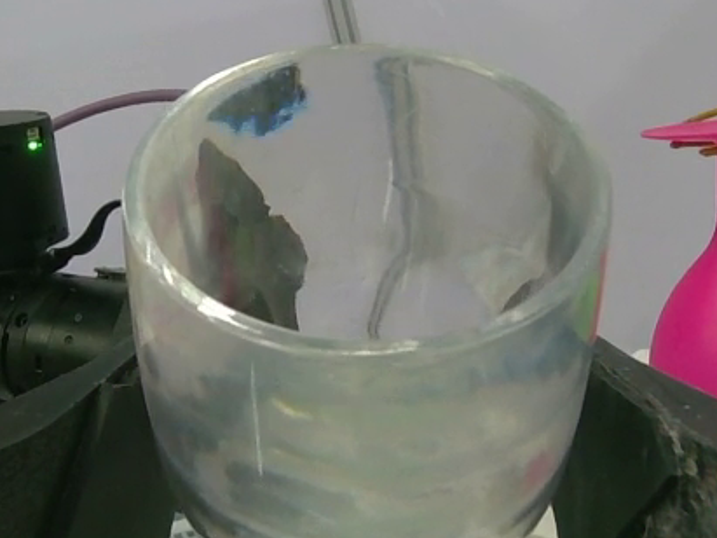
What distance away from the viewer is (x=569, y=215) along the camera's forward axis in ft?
0.295

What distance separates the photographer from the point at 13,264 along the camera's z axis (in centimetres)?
27.2

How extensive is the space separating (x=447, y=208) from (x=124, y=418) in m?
0.060

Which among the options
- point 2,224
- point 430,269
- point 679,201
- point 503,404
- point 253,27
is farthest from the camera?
point 253,27

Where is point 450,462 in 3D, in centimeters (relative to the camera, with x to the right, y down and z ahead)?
(1.0, 2.1, 7.6)

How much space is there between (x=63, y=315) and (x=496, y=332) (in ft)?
0.764

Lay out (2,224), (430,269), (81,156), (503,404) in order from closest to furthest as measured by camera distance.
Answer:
1. (503,404)
2. (430,269)
3. (2,224)
4. (81,156)

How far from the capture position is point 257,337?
0.065 metres

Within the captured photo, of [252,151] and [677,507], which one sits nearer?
[677,507]

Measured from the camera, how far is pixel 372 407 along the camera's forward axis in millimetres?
68

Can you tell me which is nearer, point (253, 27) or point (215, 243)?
point (215, 243)

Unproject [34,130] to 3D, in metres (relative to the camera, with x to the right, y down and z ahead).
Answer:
(-0.126, -0.054, 0.264)

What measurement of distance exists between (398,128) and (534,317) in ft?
0.151

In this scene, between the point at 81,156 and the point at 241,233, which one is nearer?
the point at 241,233

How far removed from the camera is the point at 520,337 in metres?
0.070

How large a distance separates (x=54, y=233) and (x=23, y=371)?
5.7 cm

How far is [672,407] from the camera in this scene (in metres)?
0.090

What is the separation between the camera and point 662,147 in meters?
0.726

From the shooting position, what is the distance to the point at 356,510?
79mm

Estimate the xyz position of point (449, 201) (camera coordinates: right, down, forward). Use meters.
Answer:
(0.015, -0.011, 0.109)

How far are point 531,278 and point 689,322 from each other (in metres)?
0.259

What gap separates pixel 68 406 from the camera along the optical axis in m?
0.092

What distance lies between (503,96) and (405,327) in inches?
1.98
